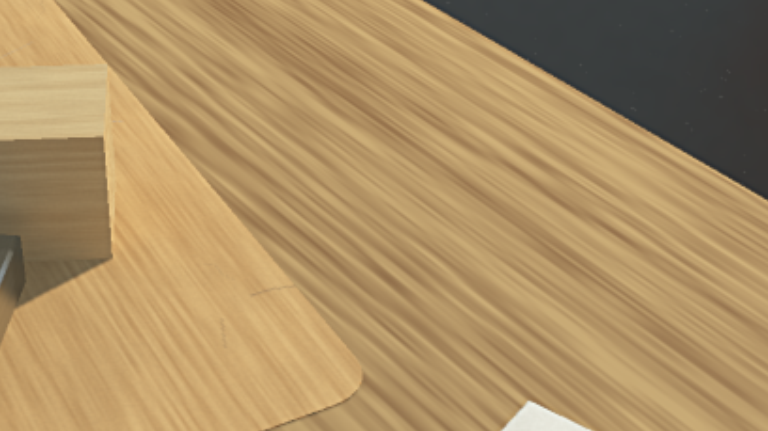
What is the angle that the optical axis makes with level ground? 35 deg
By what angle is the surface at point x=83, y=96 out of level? 0 deg
